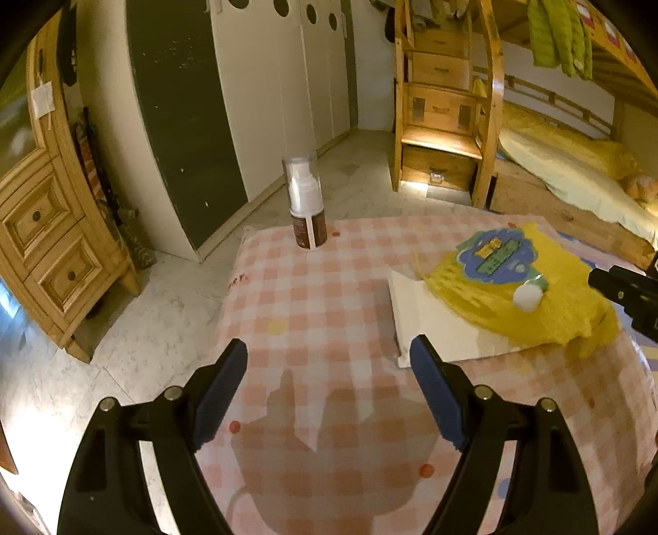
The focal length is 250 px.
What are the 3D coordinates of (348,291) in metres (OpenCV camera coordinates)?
(0.017, 0.011, 0.215)

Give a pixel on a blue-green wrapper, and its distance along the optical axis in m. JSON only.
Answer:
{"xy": [495, 257], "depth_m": 0.155}

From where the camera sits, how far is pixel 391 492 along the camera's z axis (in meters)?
0.102

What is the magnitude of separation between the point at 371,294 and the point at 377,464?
133mm

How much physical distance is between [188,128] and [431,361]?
96.6 centimetres

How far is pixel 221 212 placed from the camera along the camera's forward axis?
976 mm

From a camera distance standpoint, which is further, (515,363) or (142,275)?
(142,275)

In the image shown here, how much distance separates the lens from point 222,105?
770 millimetres

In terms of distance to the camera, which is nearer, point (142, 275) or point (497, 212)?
point (142, 275)

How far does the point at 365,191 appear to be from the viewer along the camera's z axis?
4.098ft

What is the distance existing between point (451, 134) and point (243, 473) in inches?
62.13

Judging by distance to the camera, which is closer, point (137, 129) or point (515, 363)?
point (515, 363)

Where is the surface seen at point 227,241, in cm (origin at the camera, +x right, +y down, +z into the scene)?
(-43.7, -15.8, 103.1)

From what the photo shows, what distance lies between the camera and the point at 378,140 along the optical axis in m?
1.942

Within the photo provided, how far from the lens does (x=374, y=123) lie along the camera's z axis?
219.8 centimetres

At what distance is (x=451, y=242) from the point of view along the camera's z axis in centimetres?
25.1

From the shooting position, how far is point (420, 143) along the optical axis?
1023 millimetres

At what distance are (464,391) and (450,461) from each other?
8.5 centimetres

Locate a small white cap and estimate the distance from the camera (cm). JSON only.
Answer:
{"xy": [528, 297], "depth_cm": 11.9}

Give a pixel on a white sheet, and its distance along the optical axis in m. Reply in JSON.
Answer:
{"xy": [432, 325], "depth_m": 0.181}
